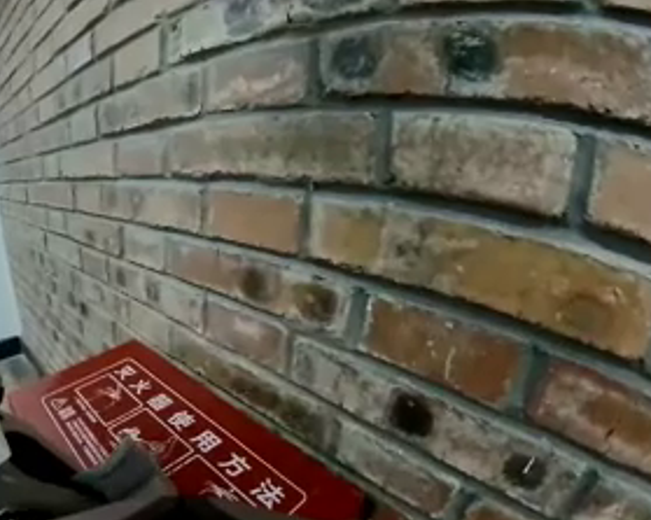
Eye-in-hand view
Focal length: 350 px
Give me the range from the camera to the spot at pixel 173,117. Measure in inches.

Around 14.0 in.

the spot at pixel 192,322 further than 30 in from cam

No

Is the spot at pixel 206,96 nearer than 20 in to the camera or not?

Yes

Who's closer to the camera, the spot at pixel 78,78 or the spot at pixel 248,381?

The spot at pixel 248,381 sits closer.

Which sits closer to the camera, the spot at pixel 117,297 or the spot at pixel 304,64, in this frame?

Looks like the spot at pixel 304,64.

